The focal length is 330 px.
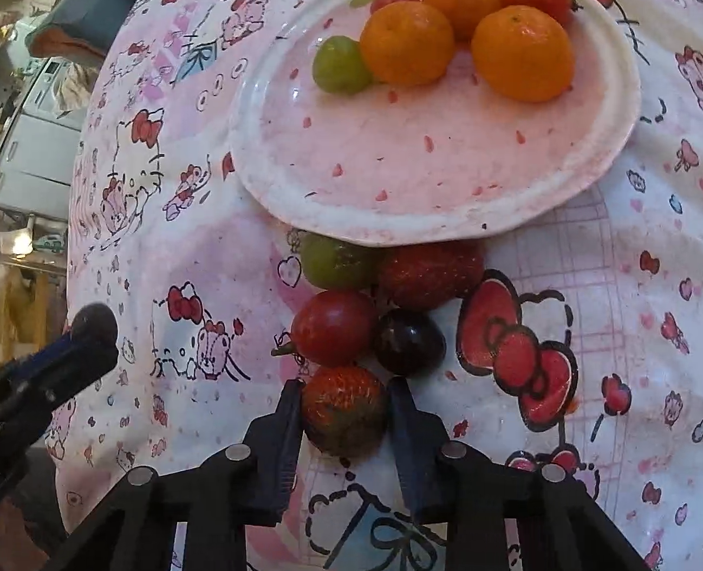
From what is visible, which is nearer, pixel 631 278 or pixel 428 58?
pixel 631 278

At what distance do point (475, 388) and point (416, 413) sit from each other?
26mm

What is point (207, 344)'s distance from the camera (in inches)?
6.41

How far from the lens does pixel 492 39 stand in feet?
0.306

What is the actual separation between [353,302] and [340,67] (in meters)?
0.114

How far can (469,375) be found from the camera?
10.9 cm

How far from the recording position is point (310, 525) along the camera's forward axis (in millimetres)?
106

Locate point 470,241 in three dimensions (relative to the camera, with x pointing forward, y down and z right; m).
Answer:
(0.109, -0.015, 0.041)

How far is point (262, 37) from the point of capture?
177 millimetres

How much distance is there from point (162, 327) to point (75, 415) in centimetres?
13.4

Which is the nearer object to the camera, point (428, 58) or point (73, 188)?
point (428, 58)

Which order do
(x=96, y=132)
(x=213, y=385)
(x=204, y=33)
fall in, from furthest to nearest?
(x=96, y=132) → (x=204, y=33) → (x=213, y=385)

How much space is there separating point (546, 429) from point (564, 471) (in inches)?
1.02

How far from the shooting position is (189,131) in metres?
0.206

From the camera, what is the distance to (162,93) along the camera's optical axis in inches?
8.67

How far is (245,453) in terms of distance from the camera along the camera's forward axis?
75 millimetres

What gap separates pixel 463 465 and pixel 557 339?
0.184 feet

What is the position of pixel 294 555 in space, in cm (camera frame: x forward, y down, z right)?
(10.3, 11.0, -2.3)

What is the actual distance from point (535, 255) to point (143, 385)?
233mm

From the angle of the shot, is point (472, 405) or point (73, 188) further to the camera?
point (73, 188)

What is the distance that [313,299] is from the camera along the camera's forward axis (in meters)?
0.130

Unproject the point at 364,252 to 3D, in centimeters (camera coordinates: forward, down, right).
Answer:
(11.5, -1.1, 0.5)

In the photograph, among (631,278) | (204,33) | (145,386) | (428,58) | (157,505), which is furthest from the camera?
(204,33)
